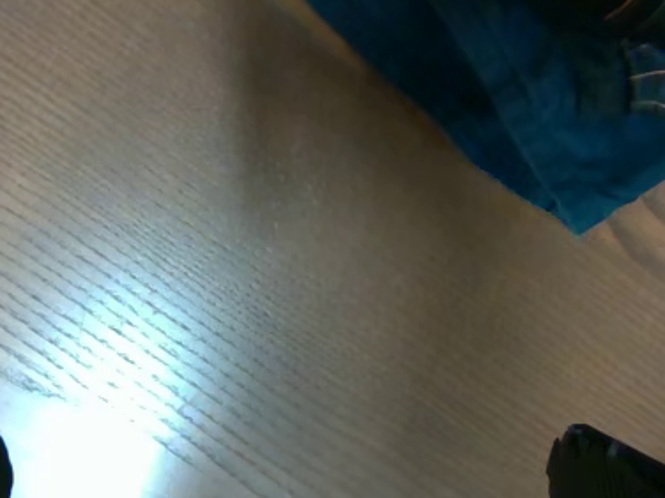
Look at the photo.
Distance from the claw tips to the cloth located at (x=593, y=52) is estimated at 18 cm.
